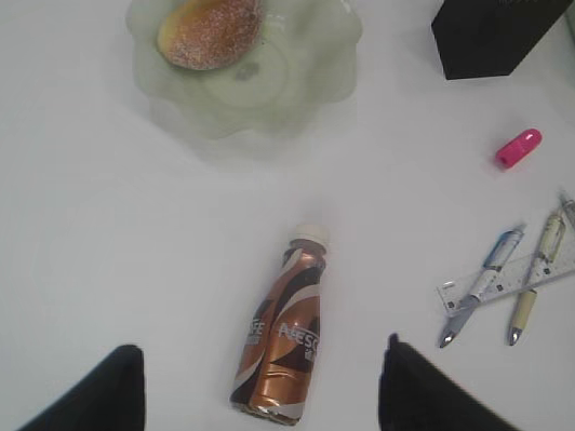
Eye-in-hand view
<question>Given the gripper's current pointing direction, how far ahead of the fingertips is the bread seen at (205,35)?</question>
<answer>0.421 metres</answer>
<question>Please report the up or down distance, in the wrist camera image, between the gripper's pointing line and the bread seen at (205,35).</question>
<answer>up by 0.074 metres</answer>
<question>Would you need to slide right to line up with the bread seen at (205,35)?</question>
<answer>no</answer>
